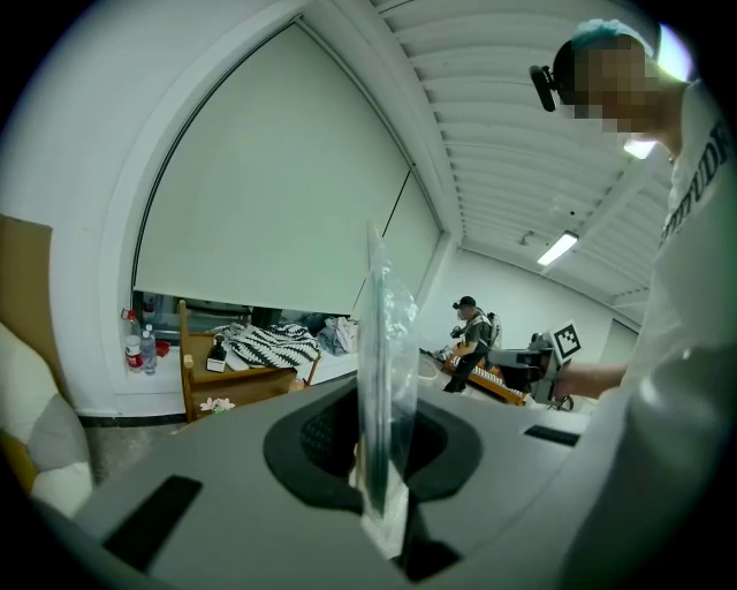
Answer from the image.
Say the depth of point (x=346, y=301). 1.751 meters
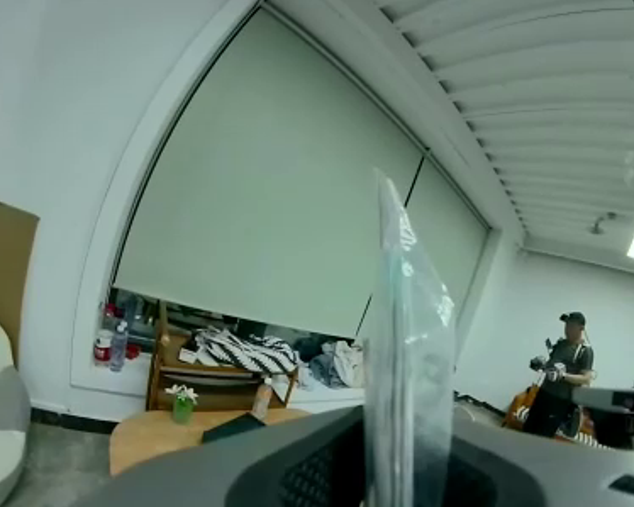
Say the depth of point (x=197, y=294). 1.469 meters
